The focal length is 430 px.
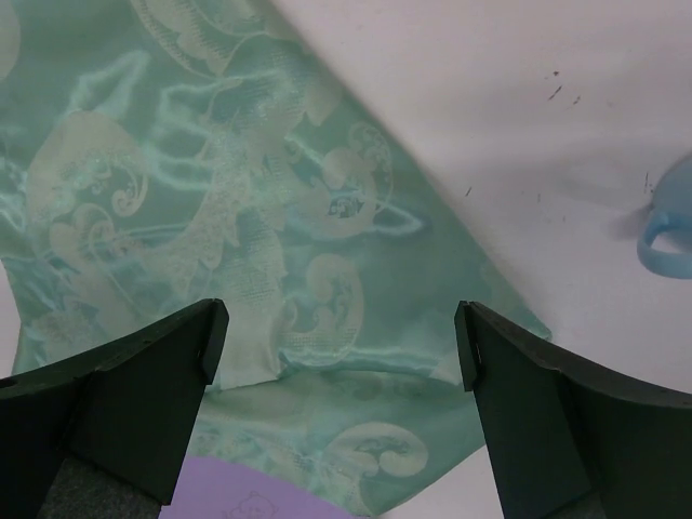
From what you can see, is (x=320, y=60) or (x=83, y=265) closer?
(x=320, y=60)

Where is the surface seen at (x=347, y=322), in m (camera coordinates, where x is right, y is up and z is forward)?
(-0.006, -0.046, 0.294)

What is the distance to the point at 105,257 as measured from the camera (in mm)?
294

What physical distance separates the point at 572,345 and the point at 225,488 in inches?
11.40

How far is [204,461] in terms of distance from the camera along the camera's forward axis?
0.331m

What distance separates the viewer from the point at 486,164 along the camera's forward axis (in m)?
0.279

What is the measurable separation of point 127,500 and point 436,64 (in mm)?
266

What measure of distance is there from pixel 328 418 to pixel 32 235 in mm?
243

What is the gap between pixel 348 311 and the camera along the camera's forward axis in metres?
0.294

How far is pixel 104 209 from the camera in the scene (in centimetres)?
28.7

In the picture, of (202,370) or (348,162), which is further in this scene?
(348,162)

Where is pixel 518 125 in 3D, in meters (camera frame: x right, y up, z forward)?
(0.105, 0.084, 0.273)

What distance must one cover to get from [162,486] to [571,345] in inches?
11.14

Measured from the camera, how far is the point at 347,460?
0.285 m

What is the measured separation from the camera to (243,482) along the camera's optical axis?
335 millimetres

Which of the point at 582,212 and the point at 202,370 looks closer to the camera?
the point at 202,370

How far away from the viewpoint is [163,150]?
0.279 m

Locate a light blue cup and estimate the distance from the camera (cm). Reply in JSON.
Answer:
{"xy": [660, 228], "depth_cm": 25.3}
